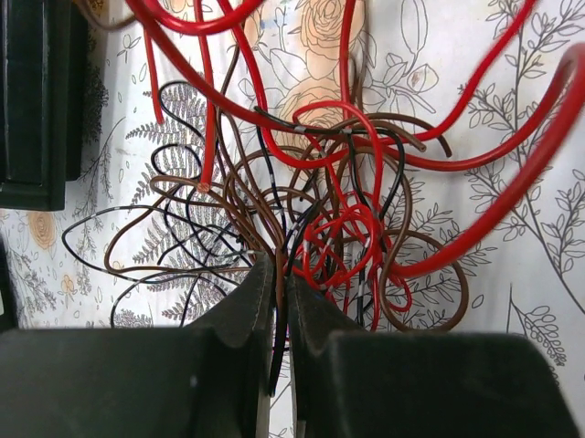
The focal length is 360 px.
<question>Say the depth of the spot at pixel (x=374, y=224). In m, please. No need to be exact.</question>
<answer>0.12 m.</answer>
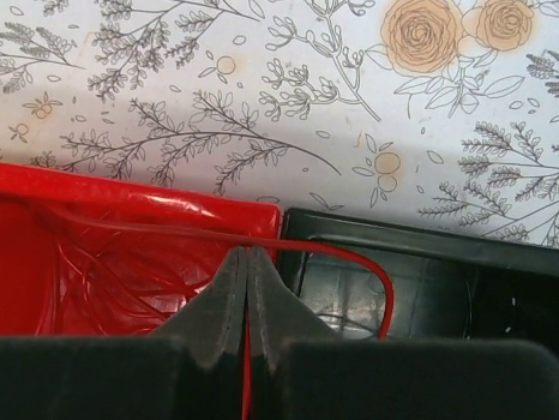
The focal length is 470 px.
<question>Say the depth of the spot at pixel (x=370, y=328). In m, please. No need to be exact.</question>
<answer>0.25 m.</answer>
